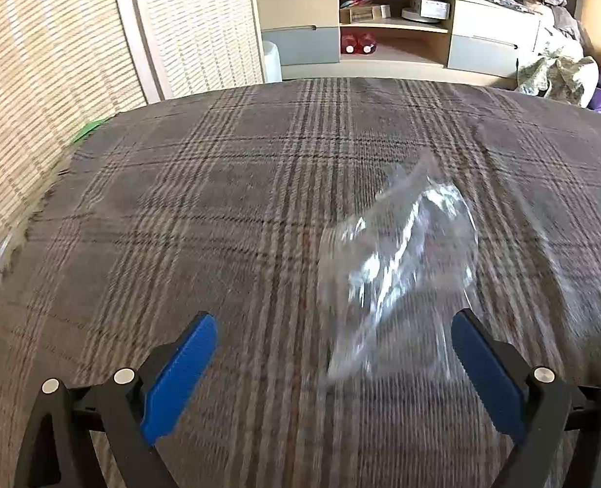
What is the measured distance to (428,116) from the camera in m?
0.27

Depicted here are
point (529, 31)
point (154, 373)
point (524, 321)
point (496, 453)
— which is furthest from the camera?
point (529, 31)

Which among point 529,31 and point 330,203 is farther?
point 529,31

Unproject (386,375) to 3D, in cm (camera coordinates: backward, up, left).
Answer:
(-13.4, -6.5, -4.1)

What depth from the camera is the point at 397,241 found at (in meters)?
0.18

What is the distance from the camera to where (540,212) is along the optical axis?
0.18m

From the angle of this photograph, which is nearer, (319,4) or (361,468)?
(361,468)

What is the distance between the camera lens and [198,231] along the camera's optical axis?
8.18 inches

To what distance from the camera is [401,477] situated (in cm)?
10.1

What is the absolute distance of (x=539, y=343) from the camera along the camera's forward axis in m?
0.12

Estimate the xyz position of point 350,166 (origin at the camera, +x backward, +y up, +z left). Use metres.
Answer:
(-0.231, 0.062, -0.039)

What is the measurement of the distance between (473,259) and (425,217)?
4.3 centimetres

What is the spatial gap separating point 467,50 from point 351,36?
552mm

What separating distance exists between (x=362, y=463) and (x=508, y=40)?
1.58 m

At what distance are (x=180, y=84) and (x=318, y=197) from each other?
519mm

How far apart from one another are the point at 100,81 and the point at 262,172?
1.376 feet

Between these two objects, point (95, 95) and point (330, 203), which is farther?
point (95, 95)

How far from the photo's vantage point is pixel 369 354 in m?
0.14

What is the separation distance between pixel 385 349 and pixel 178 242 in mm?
154

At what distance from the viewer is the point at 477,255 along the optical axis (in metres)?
0.17

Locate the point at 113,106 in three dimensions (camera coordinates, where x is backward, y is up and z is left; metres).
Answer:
(-0.430, 0.242, 0.352)

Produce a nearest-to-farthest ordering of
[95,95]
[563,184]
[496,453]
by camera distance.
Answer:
1. [496,453]
2. [563,184]
3. [95,95]

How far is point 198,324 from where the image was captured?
0.341ft
